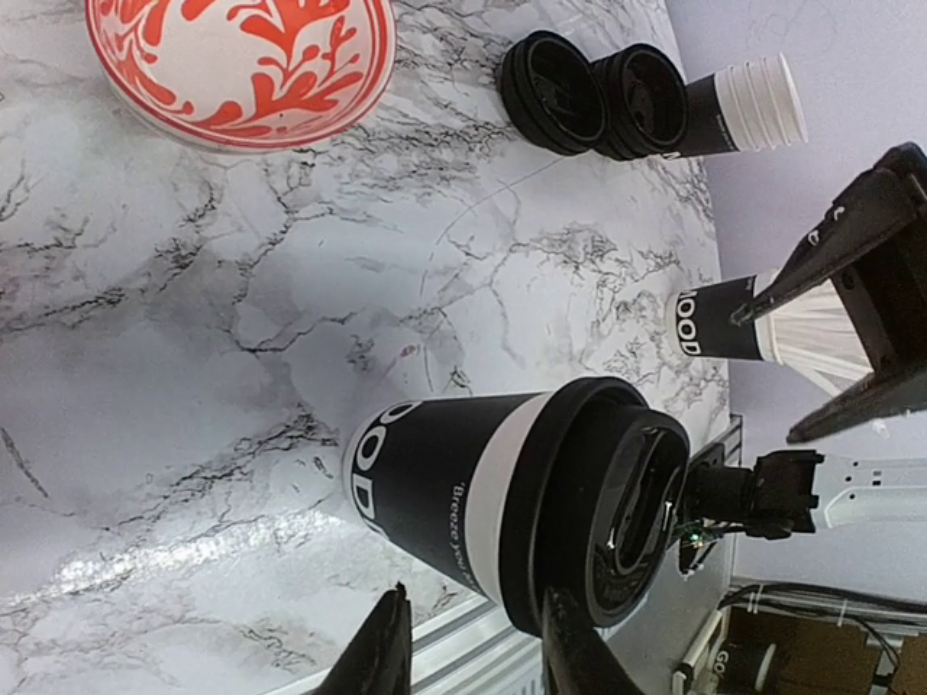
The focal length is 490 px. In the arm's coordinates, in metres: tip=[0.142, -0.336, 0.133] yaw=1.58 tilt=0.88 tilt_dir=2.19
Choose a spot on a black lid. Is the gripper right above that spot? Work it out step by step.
Black lid: pixel (529, 83)
Where the gripper would land: (263, 497)
Gap right in the image ≈ 0.144 m
Gap up in the image ≈ 0.225 m
Image right, in the arm's axes = (cos(yaw), sin(yaw)) = (cos(1.58), sin(1.58)) = (-0.009, 1.000)
Image up, in the arm's axes = (-sin(yaw), cos(yaw)) = (-1.000, -0.009)
Move = gap right * image right + gap up * image up = 0.144 * (-0.009, 1.000) + 0.225 * (-1.000, -0.009) = (-0.226, 0.142) m
Goal = tip + move = (0.142, -0.336) + (-0.226, 0.142) = (-0.084, -0.194) m
Distance to move = sqrt((-0.226)^2 + 0.142^2) = 0.267 m
Lined up (within 0.02 m)? 0.267 >= 0.02, so no
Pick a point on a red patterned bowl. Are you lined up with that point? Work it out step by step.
Red patterned bowl: pixel (233, 76)
Where the gripper would land: (263, 497)
Gap right in the image ≈ -0.024 m
Gap up in the image ≈ 0.170 m
Image right, in the arm's axes = (cos(yaw), sin(yaw)) = (cos(1.58), sin(1.58)) = (-0.009, 1.000)
Image up, in the arm's axes = (-sin(yaw), cos(yaw)) = (-1.000, -0.009)
Move = gap right * image right + gap up * image up = -0.024 * (-0.009, 1.000) + 0.170 * (-1.000, -0.009) = (-0.170, -0.026) m
Goal = tip + move = (0.142, -0.336) + (-0.170, -0.026) = (-0.028, -0.362) m
Distance to move = sqrt((-0.170)^2 + (-0.026)^2) = 0.172 m
Lined up (within 0.02 m)? 0.172 >= 0.02, so no
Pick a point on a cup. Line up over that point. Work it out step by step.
Cup: pixel (745, 107)
Where the gripper would land: (263, 497)
Gap right in the image ≈ 0.347 m
Gap up in the image ≈ 0.275 m
Image right, in the arm's axes = (cos(yaw), sin(yaw)) = (cos(1.58), sin(1.58)) = (-0.009, 1.000)
Image up, in the arm's axes = (-sin(yaw), cos(yaw)) = (-1.000, -0.009)
Move = gap right * image right + gap up * image up = 0.347 * (-0.009, 1.000) + 0.275 * (-1.000, -0.009) = (-0.278, 0.345) m
Goal = tip + move = (0.142, -0.336) + (-0.278, 0.345) = (-0.136, 0.009) m
Distance to move = sqrt((-0.278)^2 + 0.345^2) = 0.443 m
Lined up already (within 0.02 m)? 0.443 >= 0.02, so no
